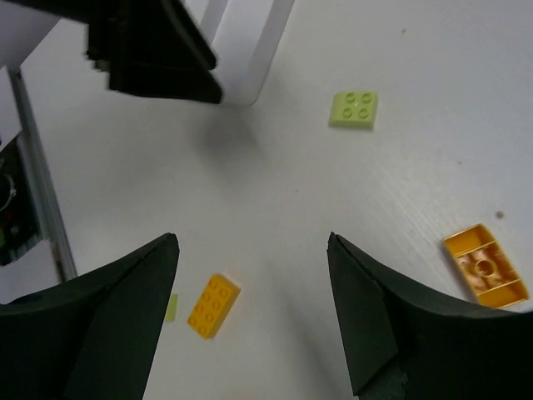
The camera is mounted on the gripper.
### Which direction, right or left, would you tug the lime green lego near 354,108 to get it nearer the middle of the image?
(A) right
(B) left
(B) left

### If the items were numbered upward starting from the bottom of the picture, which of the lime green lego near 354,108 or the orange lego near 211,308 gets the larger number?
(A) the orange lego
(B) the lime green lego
(B) the lime green lego

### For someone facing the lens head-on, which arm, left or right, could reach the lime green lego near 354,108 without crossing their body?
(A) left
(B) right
(A) left

